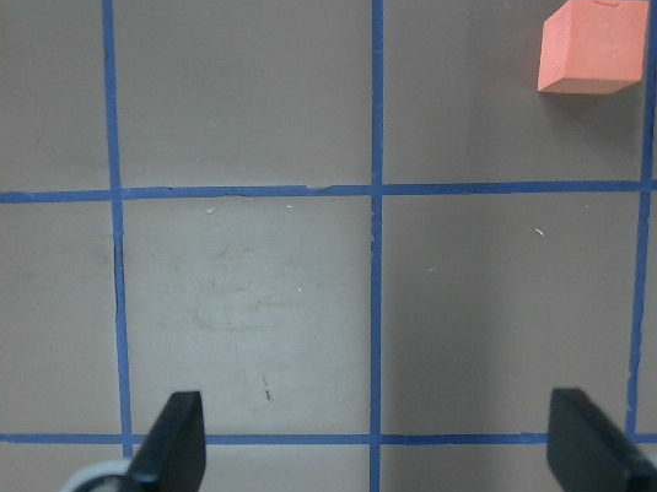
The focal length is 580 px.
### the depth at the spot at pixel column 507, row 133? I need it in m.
0.509

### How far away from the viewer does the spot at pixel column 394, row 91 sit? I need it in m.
0.510

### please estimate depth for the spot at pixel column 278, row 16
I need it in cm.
50.9

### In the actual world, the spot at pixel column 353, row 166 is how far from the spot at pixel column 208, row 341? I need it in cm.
21.1

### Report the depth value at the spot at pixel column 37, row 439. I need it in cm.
55.2

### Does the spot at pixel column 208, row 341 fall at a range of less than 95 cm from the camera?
Yes.

